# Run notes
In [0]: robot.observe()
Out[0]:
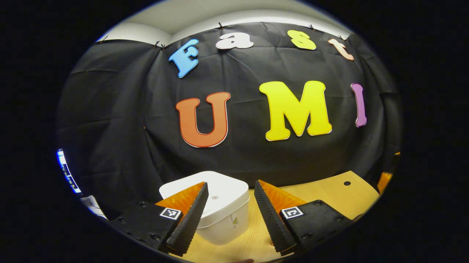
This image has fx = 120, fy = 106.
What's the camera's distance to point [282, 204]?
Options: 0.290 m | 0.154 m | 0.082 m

0.082 m

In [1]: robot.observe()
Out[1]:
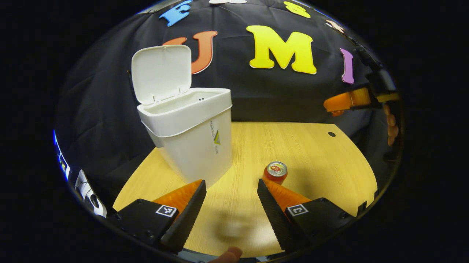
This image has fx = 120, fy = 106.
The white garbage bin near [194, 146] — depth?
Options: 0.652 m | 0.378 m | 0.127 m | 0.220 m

0.220 m

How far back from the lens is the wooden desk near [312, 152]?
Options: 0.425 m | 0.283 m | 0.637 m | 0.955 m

0.425 m

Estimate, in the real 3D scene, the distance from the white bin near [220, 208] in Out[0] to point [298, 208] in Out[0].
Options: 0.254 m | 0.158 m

0.158 m

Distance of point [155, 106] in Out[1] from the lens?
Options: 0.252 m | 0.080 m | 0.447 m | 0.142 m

0.252 m

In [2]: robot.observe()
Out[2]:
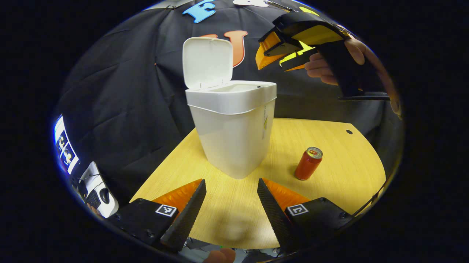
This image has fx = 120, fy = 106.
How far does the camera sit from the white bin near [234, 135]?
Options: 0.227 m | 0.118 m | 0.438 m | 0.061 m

0.227 m

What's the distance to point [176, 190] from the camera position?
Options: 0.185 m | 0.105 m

0.105 m

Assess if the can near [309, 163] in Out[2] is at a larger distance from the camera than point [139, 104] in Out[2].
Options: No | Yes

No

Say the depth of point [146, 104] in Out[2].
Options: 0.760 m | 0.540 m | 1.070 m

0.540 m

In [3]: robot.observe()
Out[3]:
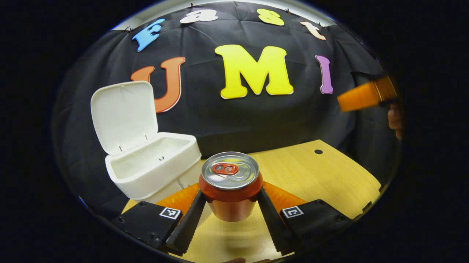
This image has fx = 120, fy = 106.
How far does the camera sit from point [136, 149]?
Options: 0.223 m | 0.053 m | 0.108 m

0.223 m

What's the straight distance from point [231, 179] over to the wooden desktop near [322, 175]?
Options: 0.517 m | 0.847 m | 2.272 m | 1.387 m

0.517 m

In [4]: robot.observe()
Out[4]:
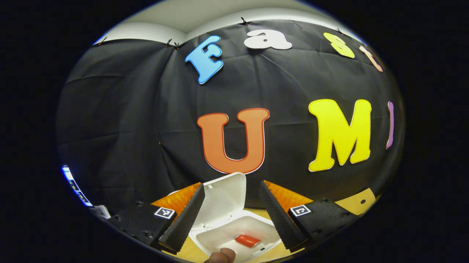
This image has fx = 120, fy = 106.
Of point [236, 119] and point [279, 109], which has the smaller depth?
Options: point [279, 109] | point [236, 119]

point [279, 109]

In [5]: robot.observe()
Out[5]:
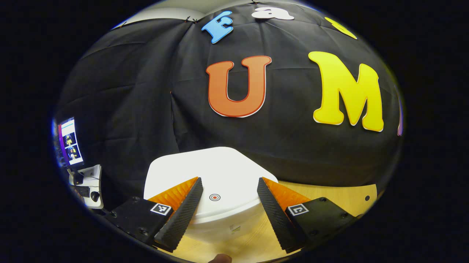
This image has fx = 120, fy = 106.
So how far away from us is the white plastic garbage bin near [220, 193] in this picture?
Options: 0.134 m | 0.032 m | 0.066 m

0.134 m

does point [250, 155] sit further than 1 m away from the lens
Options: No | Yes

No

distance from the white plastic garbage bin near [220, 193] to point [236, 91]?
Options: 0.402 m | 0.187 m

0.402 m

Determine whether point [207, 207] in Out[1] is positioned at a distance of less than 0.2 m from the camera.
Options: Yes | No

No

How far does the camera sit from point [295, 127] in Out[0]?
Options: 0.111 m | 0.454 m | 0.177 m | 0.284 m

0.454 m

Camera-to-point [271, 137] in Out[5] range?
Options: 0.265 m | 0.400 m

0.400 m

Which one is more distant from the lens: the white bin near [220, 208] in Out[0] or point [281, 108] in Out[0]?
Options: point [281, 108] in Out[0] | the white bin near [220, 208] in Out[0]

point [281, 108] in Out[0]

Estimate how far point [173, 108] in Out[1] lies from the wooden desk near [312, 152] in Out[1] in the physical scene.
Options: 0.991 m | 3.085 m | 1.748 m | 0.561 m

0.561 m

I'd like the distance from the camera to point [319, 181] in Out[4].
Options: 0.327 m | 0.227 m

0.327 m

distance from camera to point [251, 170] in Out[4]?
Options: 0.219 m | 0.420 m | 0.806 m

0.420 m

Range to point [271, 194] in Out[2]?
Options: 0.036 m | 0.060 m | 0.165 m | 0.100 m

0.100 m

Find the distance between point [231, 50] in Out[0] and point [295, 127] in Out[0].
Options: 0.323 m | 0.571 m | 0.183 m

0.571 m

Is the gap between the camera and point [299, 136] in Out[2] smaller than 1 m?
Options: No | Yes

Yes

